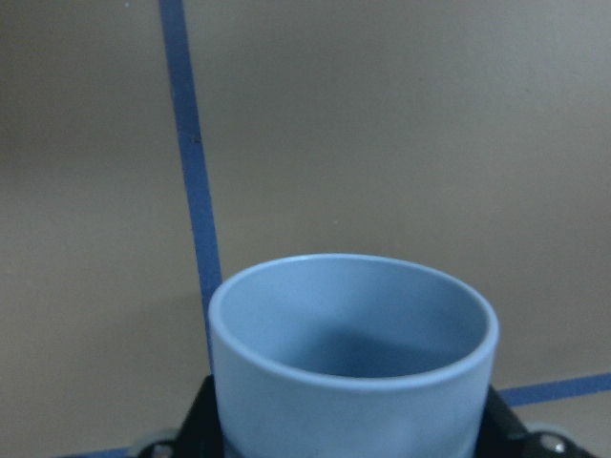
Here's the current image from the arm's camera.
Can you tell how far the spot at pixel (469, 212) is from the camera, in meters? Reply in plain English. The camera sees the spot at pixel (469, 212) at a depth of 0.216 meters.
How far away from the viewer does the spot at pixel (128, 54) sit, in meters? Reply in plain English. Along the camera's viewing axis, the spot at pixel (128, 54) is 0.192 meters out.
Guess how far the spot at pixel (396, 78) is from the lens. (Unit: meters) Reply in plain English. Seen from the camera, the spot at pixel (396, 78) lies at a depth of 0.207 meters.
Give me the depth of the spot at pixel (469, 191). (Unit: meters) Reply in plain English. The camera sees the spot at pixel (469, 191) at a depth of 0.216 meters.
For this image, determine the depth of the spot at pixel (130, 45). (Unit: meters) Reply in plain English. As far as I can tell, the spot at pixel (130, 45) is 0.192 meters from the camera.
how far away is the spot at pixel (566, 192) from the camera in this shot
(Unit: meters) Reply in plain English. The range from the camera to the spot at pixel (566, 192) is 0.221 meters.
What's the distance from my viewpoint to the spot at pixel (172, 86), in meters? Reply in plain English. The spot at pixel (172, 86) sits 0.195 meters from the camera.
